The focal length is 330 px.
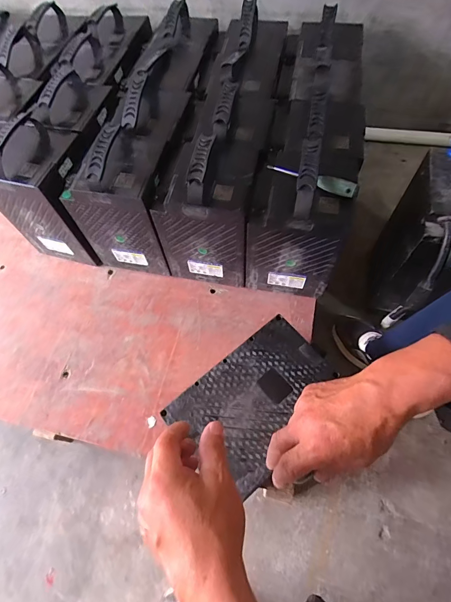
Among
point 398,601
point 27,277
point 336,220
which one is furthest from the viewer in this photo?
point 27,277

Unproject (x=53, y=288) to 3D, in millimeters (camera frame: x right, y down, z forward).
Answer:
(-417, -32, 803)

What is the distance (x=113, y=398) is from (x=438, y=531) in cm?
68.8

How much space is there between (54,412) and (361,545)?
66.2 centimetres

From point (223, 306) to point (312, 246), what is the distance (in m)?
0.258

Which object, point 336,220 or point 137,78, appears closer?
point 336,220

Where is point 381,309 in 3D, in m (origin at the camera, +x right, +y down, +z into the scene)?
(0.382, 0.021, 0.821)

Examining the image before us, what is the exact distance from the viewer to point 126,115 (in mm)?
642

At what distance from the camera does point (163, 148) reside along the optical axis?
63.2 centimetres

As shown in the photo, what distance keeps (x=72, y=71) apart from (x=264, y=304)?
2.130 ft

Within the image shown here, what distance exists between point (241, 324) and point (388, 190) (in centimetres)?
66.1

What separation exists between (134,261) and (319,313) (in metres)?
0.465

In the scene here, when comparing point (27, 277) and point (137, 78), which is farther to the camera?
point (27, 277)

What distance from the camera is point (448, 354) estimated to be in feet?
0.999

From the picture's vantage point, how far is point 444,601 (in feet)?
1.990

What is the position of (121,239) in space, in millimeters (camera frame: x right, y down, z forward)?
(-220, -131, 706)

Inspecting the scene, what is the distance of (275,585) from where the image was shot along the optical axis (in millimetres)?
636

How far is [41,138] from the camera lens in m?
0.663

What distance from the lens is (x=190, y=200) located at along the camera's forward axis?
56.6 centimetres

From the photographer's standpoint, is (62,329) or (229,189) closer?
(229,189)

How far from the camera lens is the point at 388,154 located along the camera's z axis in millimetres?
1088

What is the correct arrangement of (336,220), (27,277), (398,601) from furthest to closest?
(27,277) → (398,601) → (336,220)

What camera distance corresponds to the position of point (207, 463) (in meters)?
0.291
